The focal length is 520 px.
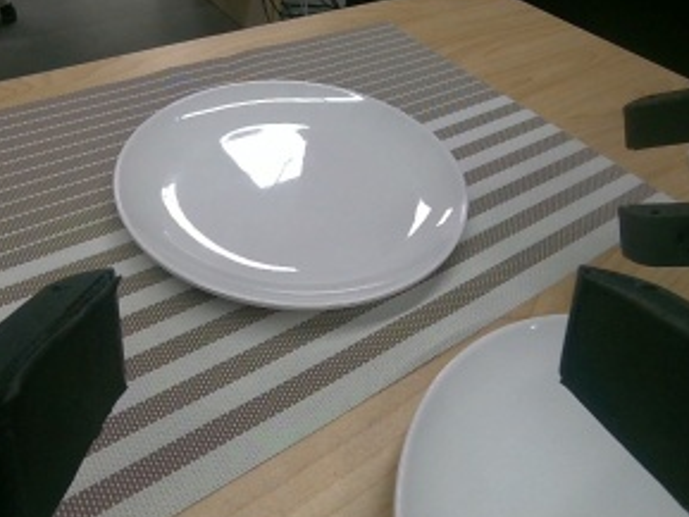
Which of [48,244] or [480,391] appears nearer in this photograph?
[480,391]

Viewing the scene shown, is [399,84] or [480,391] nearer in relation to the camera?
[480,391]

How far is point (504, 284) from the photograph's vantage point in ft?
0.942

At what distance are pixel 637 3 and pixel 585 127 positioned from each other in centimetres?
97.3

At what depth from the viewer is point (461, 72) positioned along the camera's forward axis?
0.447 metres

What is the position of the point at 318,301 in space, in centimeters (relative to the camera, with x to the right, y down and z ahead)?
(-1.3, 2.0, 23.7)

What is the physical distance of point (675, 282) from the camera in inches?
12.16

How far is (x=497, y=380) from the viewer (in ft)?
0.741

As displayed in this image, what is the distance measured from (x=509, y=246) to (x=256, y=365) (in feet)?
0.539

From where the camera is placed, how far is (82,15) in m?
1.660

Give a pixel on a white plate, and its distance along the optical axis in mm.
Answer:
(292, 189), 310 mm

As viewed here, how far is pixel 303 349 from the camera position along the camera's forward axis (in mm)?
239

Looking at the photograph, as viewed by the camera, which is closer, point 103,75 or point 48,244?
point 48,244

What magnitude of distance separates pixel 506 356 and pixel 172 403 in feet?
0.472

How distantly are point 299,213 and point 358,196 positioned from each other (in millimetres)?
40

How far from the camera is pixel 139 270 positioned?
255 mm

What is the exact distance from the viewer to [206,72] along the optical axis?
1.292ft

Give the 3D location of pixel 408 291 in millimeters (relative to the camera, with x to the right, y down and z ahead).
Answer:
(32, 17, 273)
